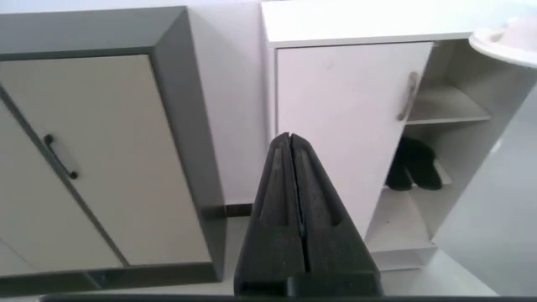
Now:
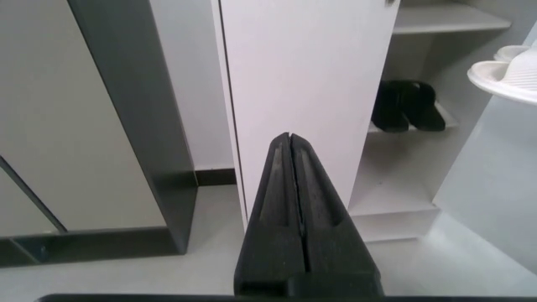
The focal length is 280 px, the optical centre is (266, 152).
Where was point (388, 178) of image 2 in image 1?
[394, 217]
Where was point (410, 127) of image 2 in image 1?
[413, 184]
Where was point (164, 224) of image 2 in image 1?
[209, 260]
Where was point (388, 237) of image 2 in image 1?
[393, 267]
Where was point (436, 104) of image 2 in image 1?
[435, 164]
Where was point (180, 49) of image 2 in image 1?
[224, 115]
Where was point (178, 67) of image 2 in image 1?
[220, 129]
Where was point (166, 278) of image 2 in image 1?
out of view
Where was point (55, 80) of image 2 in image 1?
[149, 170]
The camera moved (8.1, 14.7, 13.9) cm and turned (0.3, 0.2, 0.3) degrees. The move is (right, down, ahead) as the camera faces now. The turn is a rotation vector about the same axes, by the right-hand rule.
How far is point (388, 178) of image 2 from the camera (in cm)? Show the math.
Match in image 1: (394, 217)
Lens distortion: small
Corrected for the turn = (394, 217) rotated by (-0.3, -0.2, -0.3) degrees = (393, 218)
Disparity in y = 218 - 178 = 40 px
Pixels from centre = 218 - 152 = 66 px
Depth = (focal length × move down - pixels from centre × move ahead) / disparity = (280 × 14.7 - 66 × 13.9) / 40 = (4116 - 917.4) / 40 = 3198.6 / 40 = 80.0 cm
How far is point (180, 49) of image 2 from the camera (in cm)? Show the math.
Match in image 1: (224, 115)
Lens distortion: small
Corrected for the turn = (224, 115) rotated by (-0.3, -0.2, -0.3) degrees = (223, 117)
Disparity in y = 117 - 49 = 68 px
Pixels from centre = 117 - 152 = -35 px
Depth = (focal length × move down - pixels from centre × move ahead) / disparity = (280 × 14.7 - (-35) × 13.9) / 68 = (4116 - (-486.5)) / 68 = 4602.5 / 68 = 67.7 cm
